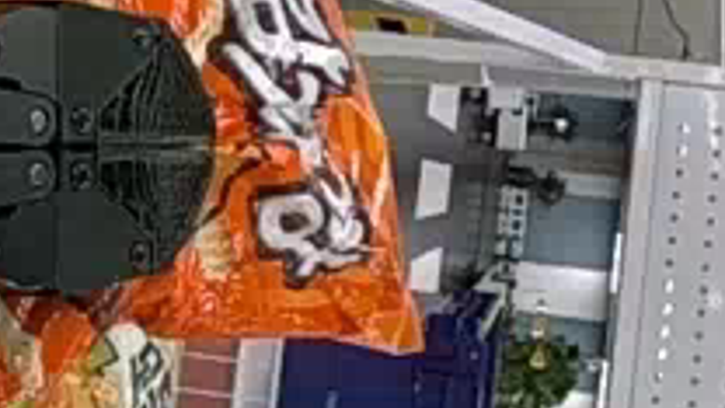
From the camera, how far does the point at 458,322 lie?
1.174 m

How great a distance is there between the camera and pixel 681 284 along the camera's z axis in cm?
50.8

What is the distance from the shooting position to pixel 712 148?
500mm

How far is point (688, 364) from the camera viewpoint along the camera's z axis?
0.507 m

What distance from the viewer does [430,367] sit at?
3.873ft

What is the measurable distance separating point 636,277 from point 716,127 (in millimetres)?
120

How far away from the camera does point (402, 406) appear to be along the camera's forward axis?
47.23 inches

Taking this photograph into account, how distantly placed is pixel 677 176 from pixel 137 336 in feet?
1.234

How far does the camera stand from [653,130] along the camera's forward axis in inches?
20.12

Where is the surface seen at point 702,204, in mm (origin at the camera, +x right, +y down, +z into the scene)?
(238, 1, 503)

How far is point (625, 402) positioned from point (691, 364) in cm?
5.3

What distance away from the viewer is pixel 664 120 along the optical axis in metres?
0.509

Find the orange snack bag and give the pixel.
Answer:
[329,298]

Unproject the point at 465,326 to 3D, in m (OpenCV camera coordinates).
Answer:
(0.162, 0.188, 1.176)
